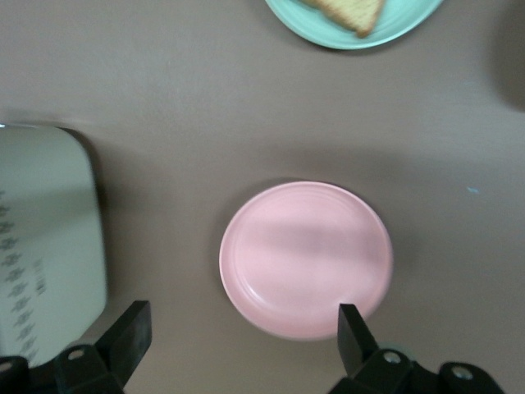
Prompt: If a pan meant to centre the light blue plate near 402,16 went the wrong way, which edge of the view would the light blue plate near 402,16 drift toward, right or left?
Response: right

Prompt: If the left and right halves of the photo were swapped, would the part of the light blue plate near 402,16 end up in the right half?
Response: no

